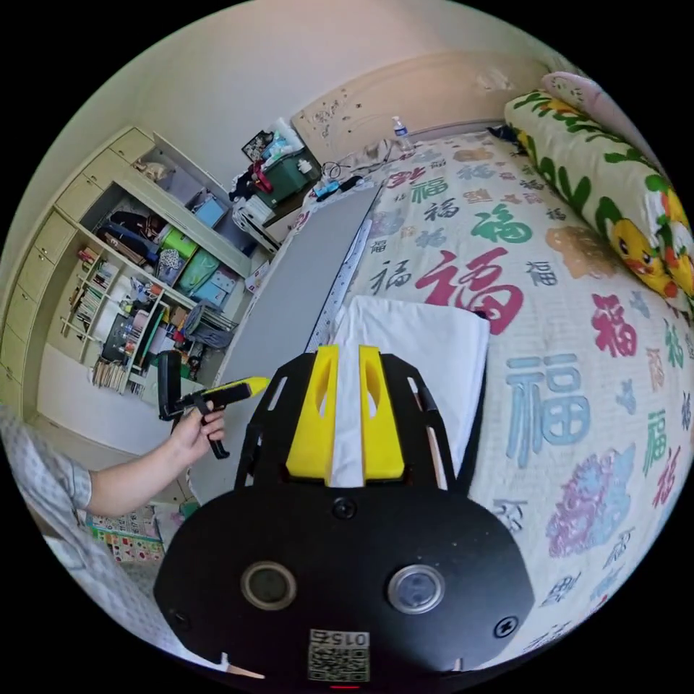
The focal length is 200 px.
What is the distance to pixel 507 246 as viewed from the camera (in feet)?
1.209

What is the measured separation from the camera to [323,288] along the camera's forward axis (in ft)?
2.172

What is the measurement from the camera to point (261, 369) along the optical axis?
0.660 metres

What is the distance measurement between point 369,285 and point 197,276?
101.77 inches

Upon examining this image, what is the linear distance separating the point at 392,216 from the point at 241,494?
0.851 meters

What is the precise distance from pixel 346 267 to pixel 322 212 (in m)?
0.688

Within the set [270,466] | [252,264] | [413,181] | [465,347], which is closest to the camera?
[270,466]

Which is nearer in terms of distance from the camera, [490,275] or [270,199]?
[490,275]

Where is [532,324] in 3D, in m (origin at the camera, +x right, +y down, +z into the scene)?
(0.340, -0.056, 0.288)

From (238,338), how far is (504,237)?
3.508 feet

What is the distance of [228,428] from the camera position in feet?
2.039

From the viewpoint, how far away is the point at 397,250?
0.561 metres

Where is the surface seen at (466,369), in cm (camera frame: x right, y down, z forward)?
(18.7, 2.5, 29.7)

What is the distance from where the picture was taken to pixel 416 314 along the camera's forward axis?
0.342 m

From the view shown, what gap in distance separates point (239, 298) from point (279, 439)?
2.964 m

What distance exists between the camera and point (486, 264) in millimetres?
381

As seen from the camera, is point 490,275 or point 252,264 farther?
point 252,264

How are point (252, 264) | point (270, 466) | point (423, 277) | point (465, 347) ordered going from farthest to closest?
1. point (252, 264)
2. point (423, 277)
3. point (465, 347)
4. point (270, 466)

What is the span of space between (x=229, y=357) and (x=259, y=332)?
0.791 feet

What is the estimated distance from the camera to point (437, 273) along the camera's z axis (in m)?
0.441

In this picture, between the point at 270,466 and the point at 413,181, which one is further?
the point at 413,181

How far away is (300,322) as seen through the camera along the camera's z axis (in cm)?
64.9

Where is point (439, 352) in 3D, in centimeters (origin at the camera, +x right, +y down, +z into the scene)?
(14.4, -0.3, 31.2)
